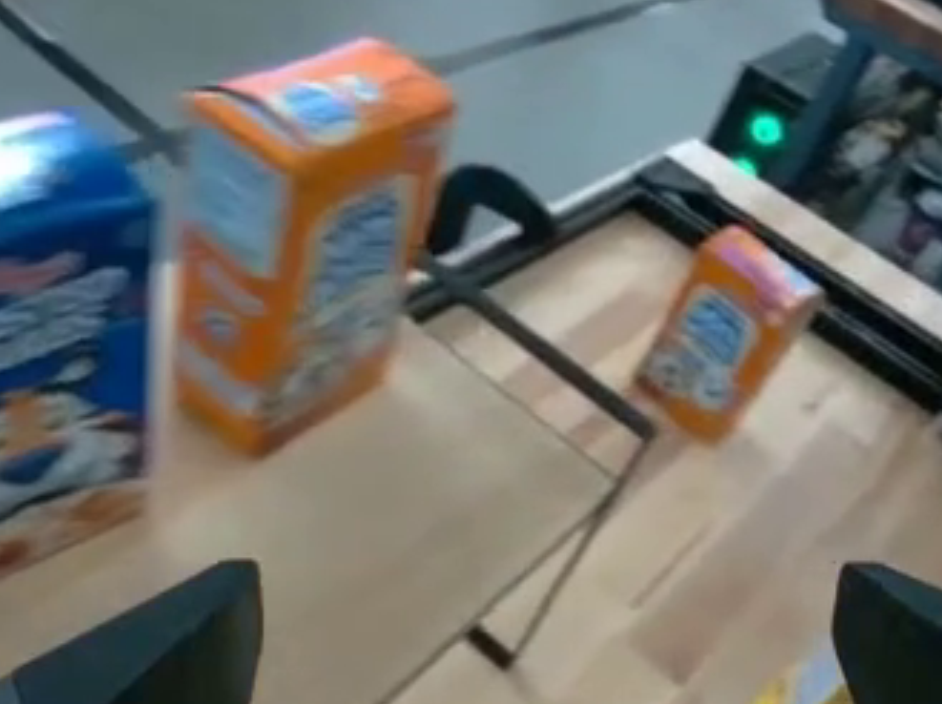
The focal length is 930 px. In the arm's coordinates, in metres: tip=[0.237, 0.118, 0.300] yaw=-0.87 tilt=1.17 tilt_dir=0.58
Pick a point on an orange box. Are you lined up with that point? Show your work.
Orange box: at (319, 133)
Spot straight below the gripper: below the picture
Error right in the picture ≈ -0.044 m
Error up in the picture ≈ 0.170 m
Picture right, in the arm's axes = (cos(yaw), sin(yaw)) = (cos(-0.87), sin(-0.87)) = (0.645, -0.764)
Picture up, in the arm's axes = (-sin(yaw), cos(yaw)) = (0.764, 0.645)
Move = error right · picture right + error up · picture up = -0.044 · (0.645, -0.764) + 0.170 · (0.764, 0.645) = (0.102, 0.143) m
New position = tip + move = (0.237, 0.118) + (0.102, 0.143) = (0.339, 0.261) m
Distance to move = √(0.102² + 0.143²) = 0.176 m
Lined up (within 0.02 m)? 0.176 ≥ 0.02, so no
